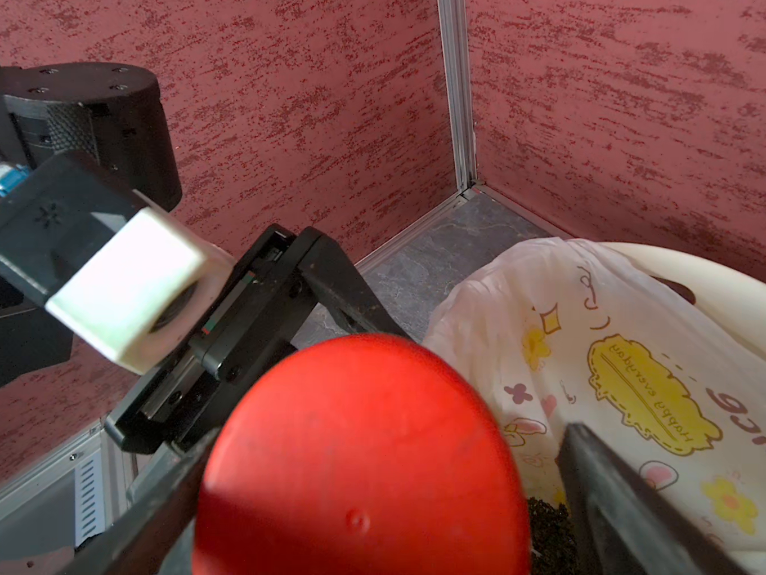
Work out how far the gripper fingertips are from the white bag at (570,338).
25.9 cm

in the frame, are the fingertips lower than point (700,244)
yes

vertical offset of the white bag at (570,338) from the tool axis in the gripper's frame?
11.9 cm down

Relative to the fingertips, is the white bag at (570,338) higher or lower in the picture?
higher

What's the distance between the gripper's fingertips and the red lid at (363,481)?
2.6 cm

